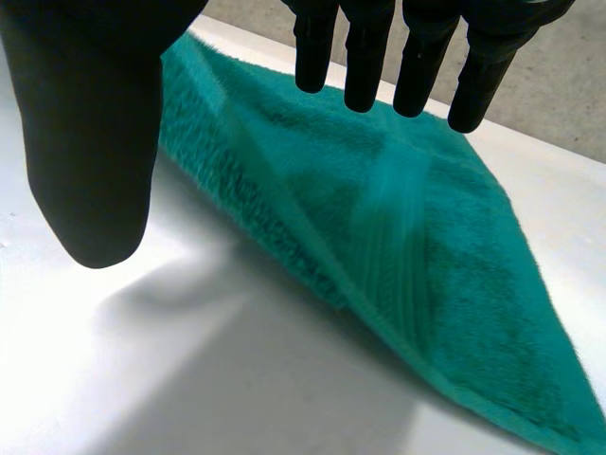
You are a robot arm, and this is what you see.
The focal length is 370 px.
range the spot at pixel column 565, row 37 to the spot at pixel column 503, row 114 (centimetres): 12.0
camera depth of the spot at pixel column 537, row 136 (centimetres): 56.5
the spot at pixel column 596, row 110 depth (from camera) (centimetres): 52.1
